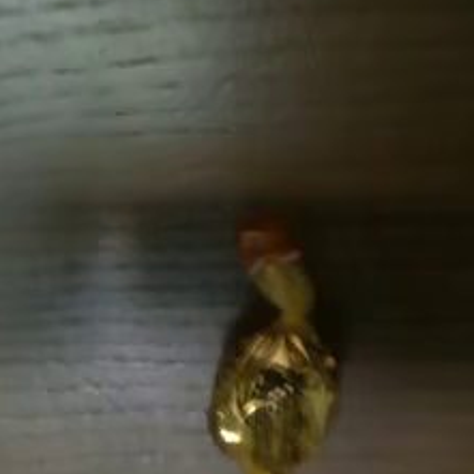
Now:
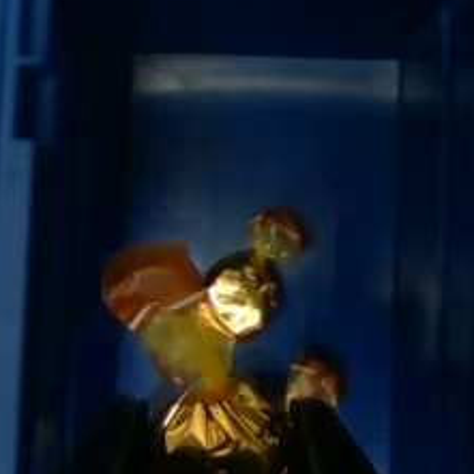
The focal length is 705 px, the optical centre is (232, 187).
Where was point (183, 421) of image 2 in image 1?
on the gripper
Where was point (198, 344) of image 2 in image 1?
moved
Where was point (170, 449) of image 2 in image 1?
on the gripper
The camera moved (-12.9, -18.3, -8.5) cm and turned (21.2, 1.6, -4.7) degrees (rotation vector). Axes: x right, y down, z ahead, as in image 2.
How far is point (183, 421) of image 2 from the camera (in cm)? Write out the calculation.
Match in image 1: it moves with the camera, so can't triangulate
Estimated depth ≈ 8.4 cm
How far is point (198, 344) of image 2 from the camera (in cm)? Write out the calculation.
Match in image 1: it moved, so can't triangulate
Estimated depth ≈ 9.1 cm
